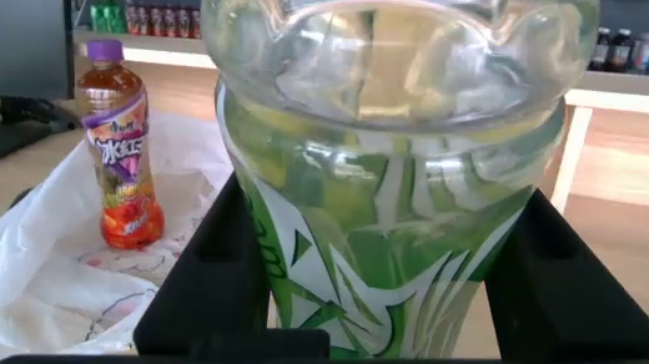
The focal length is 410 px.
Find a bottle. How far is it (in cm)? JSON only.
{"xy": [110, 89], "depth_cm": 38.7}
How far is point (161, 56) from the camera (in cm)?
59.1
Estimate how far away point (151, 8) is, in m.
1.983
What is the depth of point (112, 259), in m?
0.431
